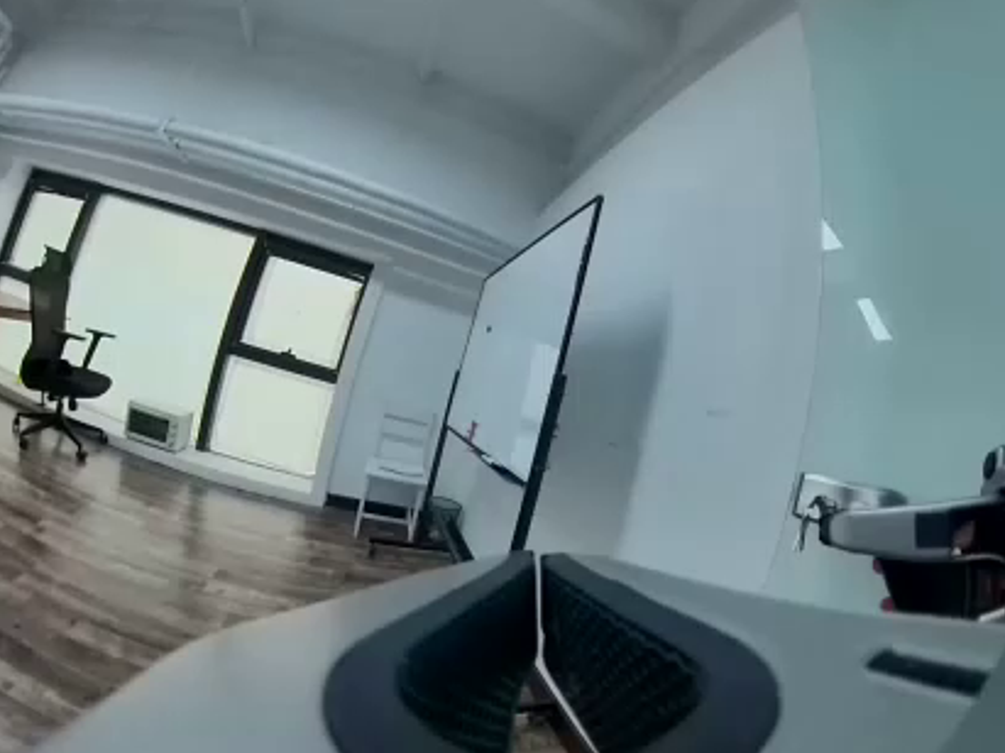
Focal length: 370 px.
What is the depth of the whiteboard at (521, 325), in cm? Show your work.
Actual span ≈ 91.8 cm
Endpoints: (487, 457), (546, 235)
Span in the image = √((546 - 487)² + (457 - 235)²) = 230 px
Distance = focal length × actual span / span in the image = 370 × 91.8 / 230 = 147.7 cm
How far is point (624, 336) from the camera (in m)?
1.34
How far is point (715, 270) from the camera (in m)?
1.01
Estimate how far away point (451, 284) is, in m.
2.71
